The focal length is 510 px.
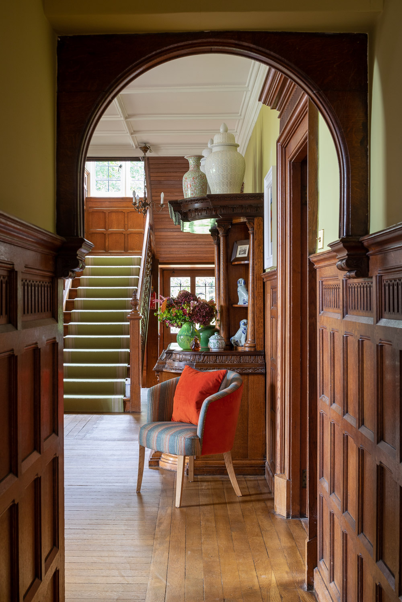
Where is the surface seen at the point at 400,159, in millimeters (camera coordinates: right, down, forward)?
(571, -406, 1463)

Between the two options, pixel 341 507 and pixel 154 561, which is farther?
pixel 154 561

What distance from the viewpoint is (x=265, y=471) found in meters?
4.09

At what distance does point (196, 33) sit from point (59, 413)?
139 cm

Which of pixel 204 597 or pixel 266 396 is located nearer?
pixel 204 597

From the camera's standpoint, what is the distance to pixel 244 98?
4.38m

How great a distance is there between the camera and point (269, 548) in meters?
2.88

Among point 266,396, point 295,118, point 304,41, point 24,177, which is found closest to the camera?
point 24,177

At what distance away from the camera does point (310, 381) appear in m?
2.50

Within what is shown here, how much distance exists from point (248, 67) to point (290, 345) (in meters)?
2.06

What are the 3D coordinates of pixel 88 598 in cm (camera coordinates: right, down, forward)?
(-52, 138, 237)

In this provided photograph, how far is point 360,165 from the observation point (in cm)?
173

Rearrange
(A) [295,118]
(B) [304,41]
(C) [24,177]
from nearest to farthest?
(C) [24,177], (B) [304,41], (A) [295,118]

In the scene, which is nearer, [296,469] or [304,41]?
[304,41]

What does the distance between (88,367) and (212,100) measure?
402cm

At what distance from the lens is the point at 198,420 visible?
3586 mm

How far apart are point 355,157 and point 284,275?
165 centimetres

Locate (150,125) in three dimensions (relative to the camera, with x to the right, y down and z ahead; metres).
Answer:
(-0.50, -1.74, 5.05)

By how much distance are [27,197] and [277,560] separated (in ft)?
7.57

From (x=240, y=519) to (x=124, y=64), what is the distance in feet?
9.04

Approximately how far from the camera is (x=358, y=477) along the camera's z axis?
1767 mm

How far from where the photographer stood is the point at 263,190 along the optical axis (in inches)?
173

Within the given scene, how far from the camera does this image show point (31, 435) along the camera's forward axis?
1544 millimetres
